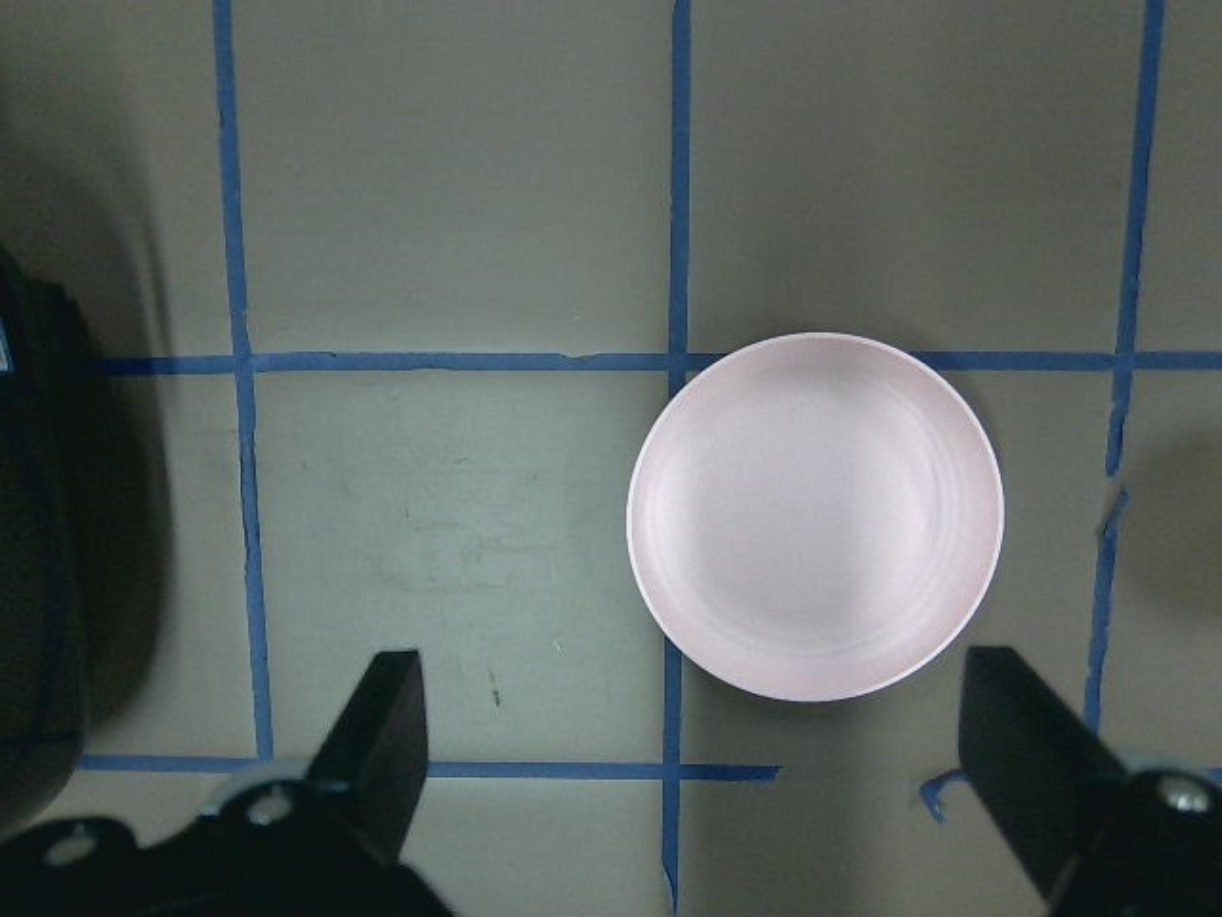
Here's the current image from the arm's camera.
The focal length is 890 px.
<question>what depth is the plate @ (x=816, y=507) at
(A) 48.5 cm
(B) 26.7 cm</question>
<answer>A</answer>
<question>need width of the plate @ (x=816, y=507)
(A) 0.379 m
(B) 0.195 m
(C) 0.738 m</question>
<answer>B</answer>
